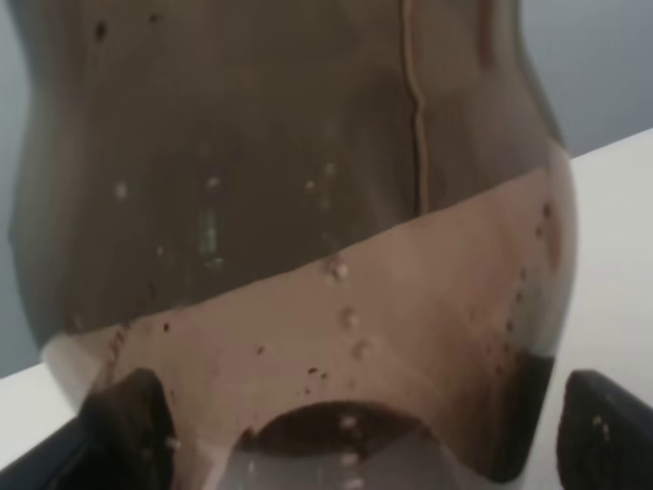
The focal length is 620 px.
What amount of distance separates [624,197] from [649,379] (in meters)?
0.13

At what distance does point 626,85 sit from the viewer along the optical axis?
417 mm

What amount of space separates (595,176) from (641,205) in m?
0.04

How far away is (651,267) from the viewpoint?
303mm

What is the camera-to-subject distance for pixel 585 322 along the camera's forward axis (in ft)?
0.92

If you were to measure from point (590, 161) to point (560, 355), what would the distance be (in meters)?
0.16

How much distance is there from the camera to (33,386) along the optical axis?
0.899 ft

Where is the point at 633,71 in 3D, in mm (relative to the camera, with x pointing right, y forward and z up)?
(203, 413, 112)

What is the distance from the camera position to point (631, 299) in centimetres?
28.8

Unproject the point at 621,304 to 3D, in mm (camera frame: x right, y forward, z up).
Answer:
(135, 286, -29)

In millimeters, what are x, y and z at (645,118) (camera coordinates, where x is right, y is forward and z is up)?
(220, 431, 85)

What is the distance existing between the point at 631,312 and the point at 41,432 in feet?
0.85

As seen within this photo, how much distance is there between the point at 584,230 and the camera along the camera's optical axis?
1.079 feet

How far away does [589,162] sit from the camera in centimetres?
37.8

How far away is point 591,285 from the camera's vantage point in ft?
0.97

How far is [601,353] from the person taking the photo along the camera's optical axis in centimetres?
26.5
